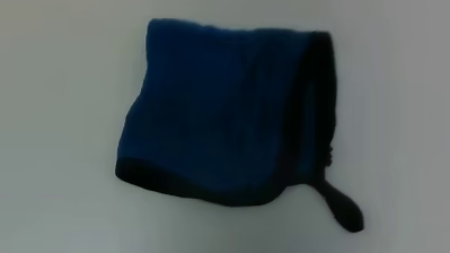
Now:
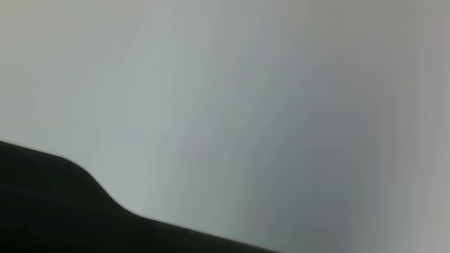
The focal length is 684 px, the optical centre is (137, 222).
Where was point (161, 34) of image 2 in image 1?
out of view
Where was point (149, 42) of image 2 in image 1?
out of view
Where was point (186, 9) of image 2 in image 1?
out of view
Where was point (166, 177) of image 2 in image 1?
out of view
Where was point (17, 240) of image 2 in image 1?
out of view
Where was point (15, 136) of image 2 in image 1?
out of view
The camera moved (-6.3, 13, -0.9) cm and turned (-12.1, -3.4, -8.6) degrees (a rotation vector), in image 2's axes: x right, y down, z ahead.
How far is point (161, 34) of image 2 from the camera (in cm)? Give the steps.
In image 1: out of view, so can't triangulate
Depth by eye ~ 44.0 cm
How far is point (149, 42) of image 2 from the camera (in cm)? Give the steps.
In image 1: out of view, so can't triangulate
Depth by eye ~ 44.2 cm
